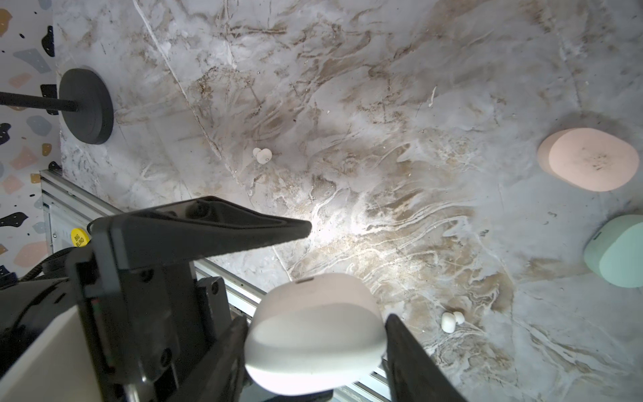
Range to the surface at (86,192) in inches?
17.9
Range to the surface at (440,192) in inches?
9.7
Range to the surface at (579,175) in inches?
7.4
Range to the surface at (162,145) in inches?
14.1
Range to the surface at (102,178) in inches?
16.7
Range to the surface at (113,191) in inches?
16.6
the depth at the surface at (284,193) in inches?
12.1
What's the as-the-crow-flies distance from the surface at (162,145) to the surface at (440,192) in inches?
16.0
